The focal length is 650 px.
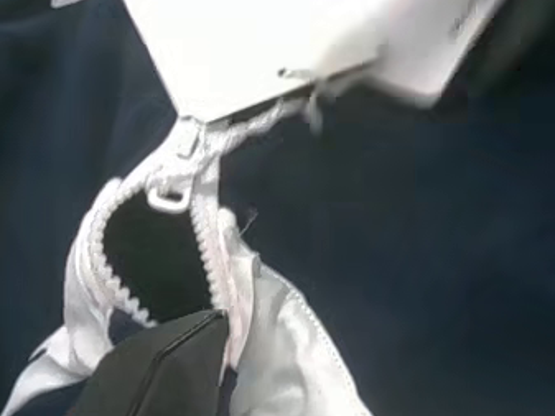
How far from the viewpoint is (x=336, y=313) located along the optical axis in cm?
18.8

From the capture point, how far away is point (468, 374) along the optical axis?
0.556 feet

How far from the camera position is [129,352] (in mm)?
80

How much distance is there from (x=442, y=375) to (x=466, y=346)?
0.011 meters

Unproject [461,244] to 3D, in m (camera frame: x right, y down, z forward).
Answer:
(0.054, 0.010, 0.185)

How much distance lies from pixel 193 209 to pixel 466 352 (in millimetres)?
83

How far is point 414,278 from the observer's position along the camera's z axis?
0.607 ft

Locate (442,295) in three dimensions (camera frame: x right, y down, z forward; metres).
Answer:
(0.047, 0.025, 0.180)

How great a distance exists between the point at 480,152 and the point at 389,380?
0.075m

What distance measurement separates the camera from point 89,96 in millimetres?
220

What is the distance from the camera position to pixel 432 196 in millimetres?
194

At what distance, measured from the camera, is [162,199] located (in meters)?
0.158

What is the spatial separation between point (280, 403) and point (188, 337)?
8.9 cm

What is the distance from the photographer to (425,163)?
198 millimetres

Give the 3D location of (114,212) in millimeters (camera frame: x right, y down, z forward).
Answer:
(-37, 2, 158)

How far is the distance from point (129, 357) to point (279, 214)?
0.125 meters

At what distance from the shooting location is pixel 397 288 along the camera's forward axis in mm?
186
